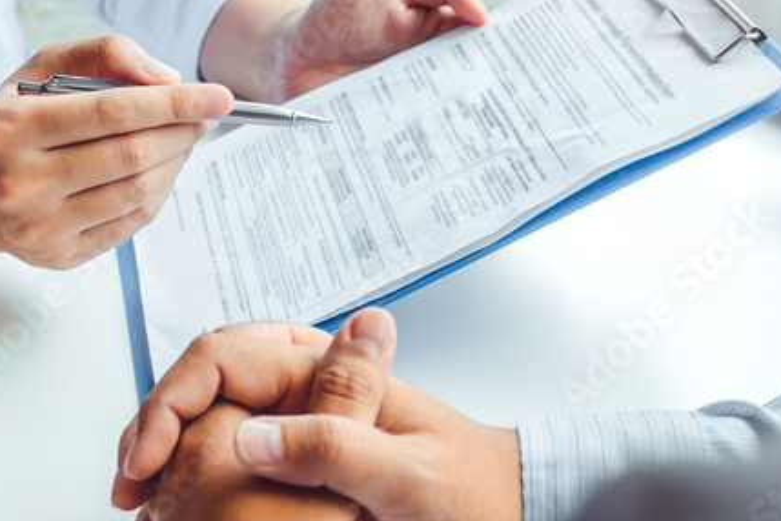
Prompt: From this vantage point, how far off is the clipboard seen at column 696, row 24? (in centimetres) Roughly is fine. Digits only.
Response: 77

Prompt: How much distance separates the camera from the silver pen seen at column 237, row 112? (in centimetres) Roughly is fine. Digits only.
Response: 78

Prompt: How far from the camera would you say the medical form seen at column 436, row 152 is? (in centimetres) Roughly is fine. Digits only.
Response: 78

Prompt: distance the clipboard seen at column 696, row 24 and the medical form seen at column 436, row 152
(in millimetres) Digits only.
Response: 120

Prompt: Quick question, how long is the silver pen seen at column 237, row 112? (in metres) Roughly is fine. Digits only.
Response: 0.13

